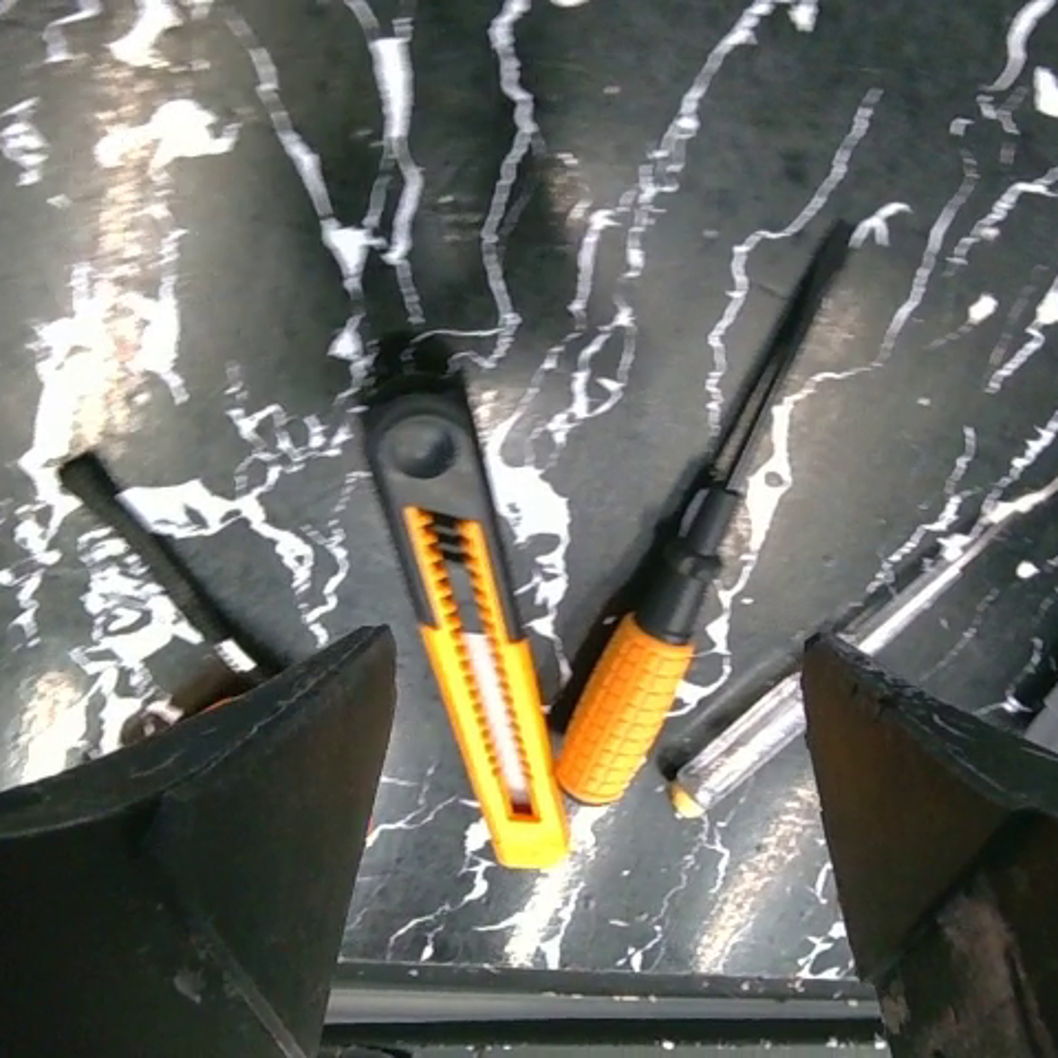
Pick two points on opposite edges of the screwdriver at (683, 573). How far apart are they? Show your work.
Real size ~ 16.0 cm
Endpoints: (580, 801), (843, 223)
Size in pixels = sqrt((843 - 580)**2 + (801 - 223)**2) = 635 px
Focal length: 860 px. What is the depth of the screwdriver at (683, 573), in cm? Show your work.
Distance from the camera = focal length * real size / size in pixels = 860 * 16.0 / 635 = 21.7 cm
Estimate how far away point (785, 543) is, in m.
0.234
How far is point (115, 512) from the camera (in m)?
0.185
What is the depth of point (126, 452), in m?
0.180
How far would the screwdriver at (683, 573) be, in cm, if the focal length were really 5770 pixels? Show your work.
Distance from the camera = focal length * real size / size in pixels = 5770 * 16.0 / 635 = 145.4 cm
